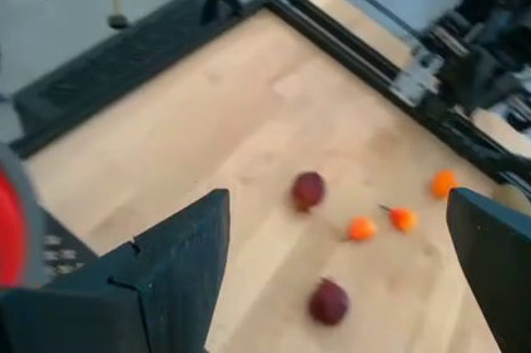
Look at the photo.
Ignoring left-right and up-down, how far ahead of the fingers along the tool axis is the dark red ball @ 328,303?
A: 1039 millimeters
B: 2078 millimeters
C: 260 millimeters
D: 519 millimeters

C: 260 millimeters

